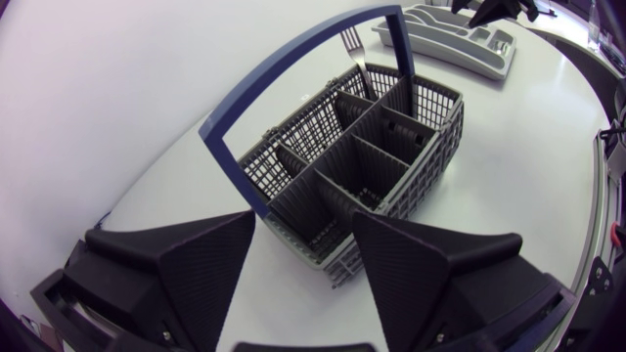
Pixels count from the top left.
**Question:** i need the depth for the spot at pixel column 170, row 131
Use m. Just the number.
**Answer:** 0.588

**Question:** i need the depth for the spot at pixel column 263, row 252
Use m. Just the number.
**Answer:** 0.287

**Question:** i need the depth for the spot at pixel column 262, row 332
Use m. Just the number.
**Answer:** 0.213

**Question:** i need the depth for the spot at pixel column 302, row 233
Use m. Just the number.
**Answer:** 0.234

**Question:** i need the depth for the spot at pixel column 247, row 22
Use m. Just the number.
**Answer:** 0.566

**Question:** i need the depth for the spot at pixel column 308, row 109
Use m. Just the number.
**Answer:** 0.260

